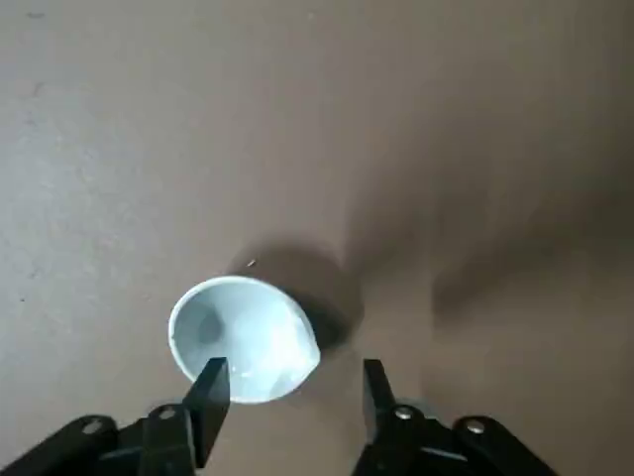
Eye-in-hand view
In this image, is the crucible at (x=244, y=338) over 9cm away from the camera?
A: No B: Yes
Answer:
B
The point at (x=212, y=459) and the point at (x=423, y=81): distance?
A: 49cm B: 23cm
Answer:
B
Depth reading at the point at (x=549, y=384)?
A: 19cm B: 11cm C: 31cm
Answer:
A
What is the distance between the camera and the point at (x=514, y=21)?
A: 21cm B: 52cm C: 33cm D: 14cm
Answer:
D
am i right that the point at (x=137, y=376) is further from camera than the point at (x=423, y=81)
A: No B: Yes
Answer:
B
